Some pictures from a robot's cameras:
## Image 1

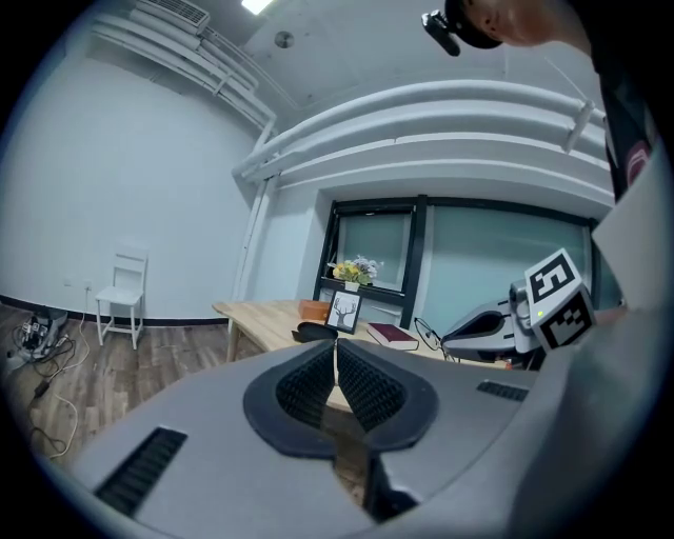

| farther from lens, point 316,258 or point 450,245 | Point 316,258. |
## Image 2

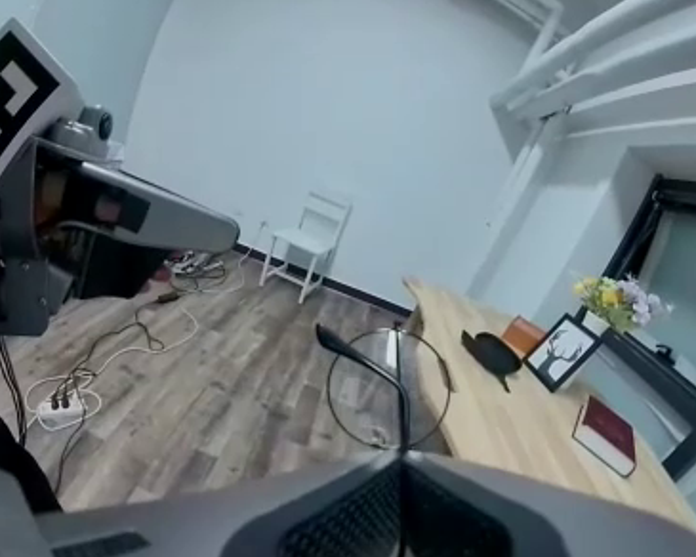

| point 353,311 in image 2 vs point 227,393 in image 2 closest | Point 227,393 in image 2. |
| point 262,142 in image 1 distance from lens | 1.4 metres. |
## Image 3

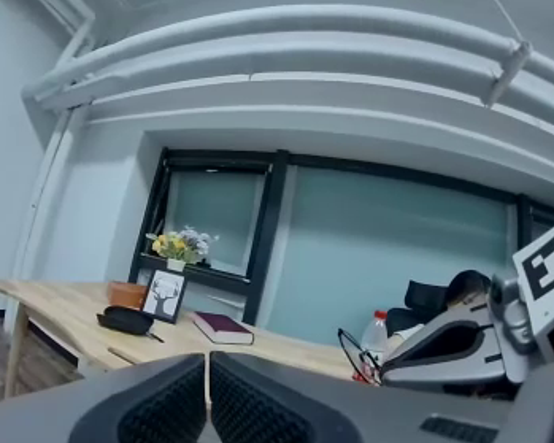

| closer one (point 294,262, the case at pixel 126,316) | The case at pixel 126,316. |
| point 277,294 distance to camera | 1.5 metres. |
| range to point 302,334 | 1.4 metres. |
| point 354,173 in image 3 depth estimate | 1.6 metres. |
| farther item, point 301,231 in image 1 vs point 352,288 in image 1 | Point 301,231 in image 1. |
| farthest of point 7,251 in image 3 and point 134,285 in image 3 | Point 7,251 in image 3. |
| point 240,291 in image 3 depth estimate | 1.4 metres. |
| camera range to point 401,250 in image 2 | 2.4 metres. |
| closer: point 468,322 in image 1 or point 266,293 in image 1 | Point 468,322 in image 1. |
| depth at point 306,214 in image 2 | 2.5 metres. |
